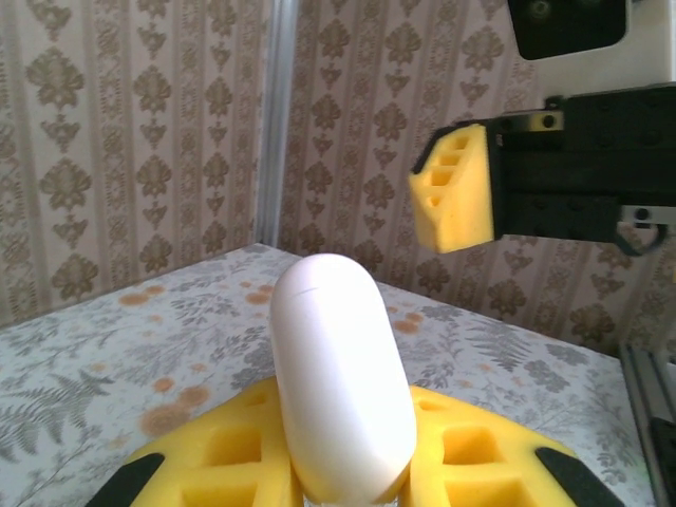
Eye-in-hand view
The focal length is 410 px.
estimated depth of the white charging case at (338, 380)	5.9 cm
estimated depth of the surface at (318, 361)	6.1 cm
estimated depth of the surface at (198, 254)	81.3 cm
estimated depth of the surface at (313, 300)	6.7 cm
